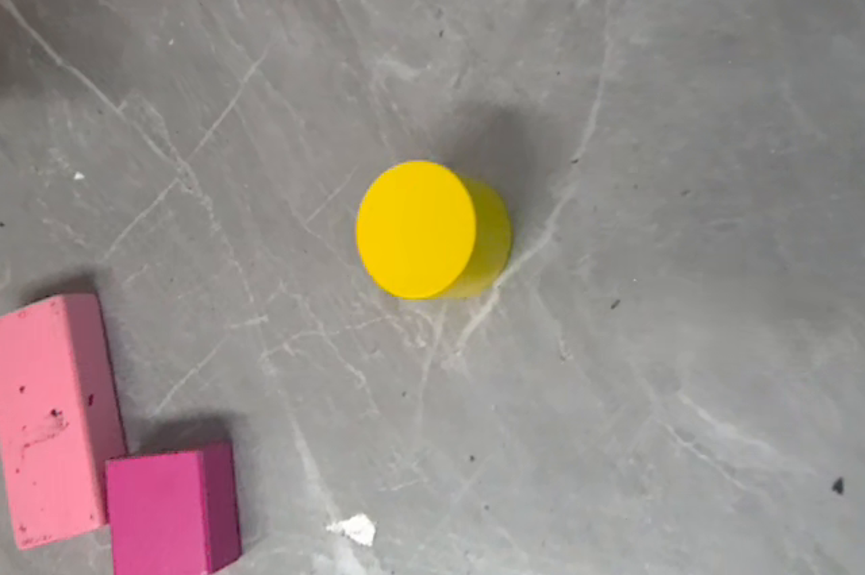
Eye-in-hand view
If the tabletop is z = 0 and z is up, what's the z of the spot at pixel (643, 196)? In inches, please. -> 0.0 inches
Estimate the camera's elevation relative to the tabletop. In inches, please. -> 8.9 inches
